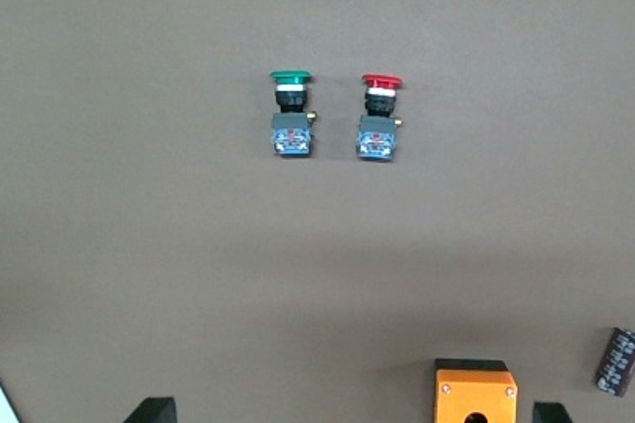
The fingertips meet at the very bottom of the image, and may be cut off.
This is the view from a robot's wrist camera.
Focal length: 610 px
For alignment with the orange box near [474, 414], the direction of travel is right.
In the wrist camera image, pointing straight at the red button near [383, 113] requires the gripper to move up.
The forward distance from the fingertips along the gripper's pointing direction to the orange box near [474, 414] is 38.2 cm.
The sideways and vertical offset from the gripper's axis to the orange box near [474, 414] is 8.3 cm to the right and 18.9 cm down.
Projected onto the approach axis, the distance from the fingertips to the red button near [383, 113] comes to 42.3 cm.
